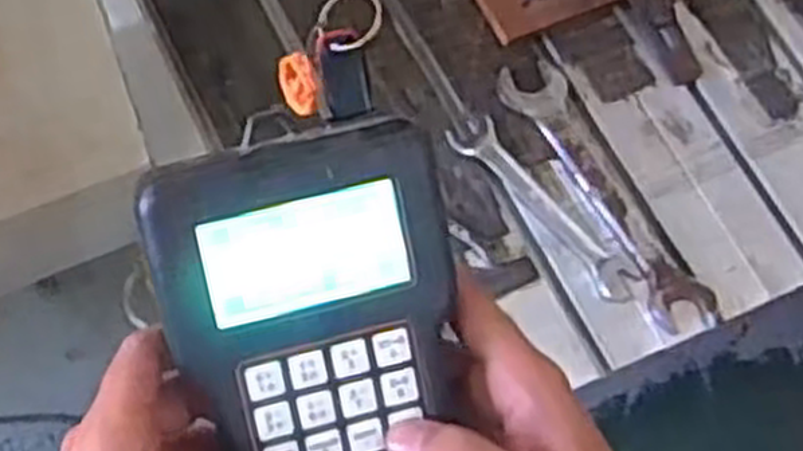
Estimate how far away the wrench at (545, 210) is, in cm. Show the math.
Edge pixels: (471, 140), (632, 300)
Real size across the view ≈ 18.2 cm
Size in the image = √((632 - 471)² + (300 - 140)²) = 227 px
Focal length ≈ 1070 px
Distance = focal length · real size / size in the image = 1070 · 18.2 / 227 = 85.8 cm
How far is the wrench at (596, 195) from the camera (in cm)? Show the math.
Edge pixels: (520, 59), (702, 325)
Real size across the view ≈ 25.9 cm
Size in the image = √((702 - 520)² + (325 - 59)²) = 322 px
Distance = focal length · real size / size in the image = 1070 · 25.9 / 322 = 86.1 cm
